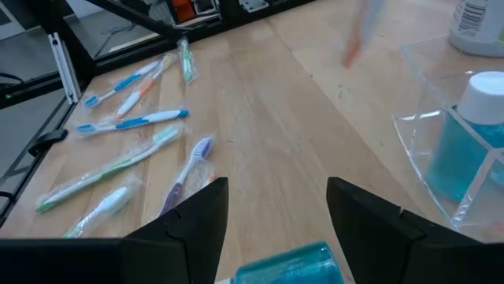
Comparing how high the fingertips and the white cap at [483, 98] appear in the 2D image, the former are lower.
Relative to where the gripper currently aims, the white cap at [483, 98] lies 111 mm to the right and 31 mm up.
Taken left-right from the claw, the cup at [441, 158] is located 123 mm to the right.
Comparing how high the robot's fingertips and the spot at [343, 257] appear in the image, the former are higher.
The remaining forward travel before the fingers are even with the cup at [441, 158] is 68 mm.
